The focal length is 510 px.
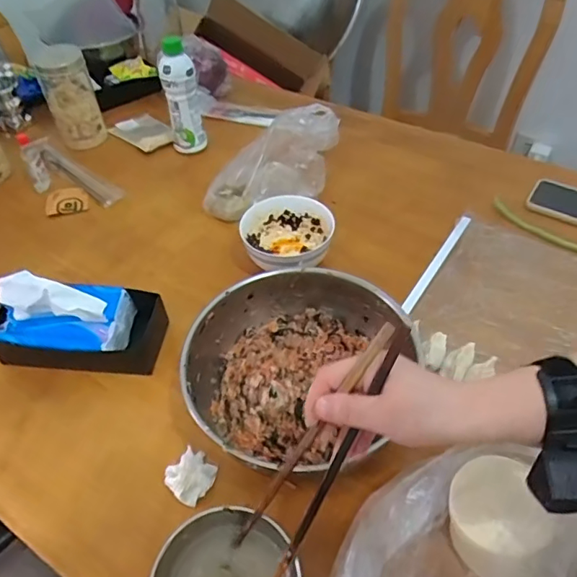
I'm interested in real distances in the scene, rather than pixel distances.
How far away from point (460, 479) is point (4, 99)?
96.3cm

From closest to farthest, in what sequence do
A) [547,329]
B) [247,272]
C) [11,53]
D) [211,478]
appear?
1. [211,478]
2. [547,329]
3. [247,272]
4. [11,53]

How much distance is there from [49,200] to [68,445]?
1.425ft

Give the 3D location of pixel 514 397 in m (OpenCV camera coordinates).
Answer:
(0.148, 0.072, 0.335)

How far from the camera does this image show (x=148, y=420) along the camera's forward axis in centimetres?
56.5

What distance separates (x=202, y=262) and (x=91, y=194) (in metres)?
0.246

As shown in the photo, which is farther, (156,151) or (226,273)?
(156,151)

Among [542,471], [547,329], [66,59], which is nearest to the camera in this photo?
[542,471]

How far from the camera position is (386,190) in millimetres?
835

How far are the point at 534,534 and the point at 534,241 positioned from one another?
1.483ft

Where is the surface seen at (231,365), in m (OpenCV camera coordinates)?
(-0.063, 0.086, 0.570)

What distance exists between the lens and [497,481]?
0.433 metres

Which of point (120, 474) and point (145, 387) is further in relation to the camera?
point (145, 387)

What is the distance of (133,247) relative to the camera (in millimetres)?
746

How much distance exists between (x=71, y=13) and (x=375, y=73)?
2.810 ft

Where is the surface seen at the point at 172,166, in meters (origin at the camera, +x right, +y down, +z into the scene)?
(-0.196, -0.206, 0.862)

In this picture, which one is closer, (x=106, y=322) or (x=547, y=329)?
(x=106, y=322)

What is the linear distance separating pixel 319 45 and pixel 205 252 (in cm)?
95.2

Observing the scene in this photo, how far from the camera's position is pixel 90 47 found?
1.033 m

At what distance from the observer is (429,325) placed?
2.073ft

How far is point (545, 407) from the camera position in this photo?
0.330 metres

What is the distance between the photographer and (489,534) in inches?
15.89

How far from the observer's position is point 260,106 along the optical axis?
3.394 ft
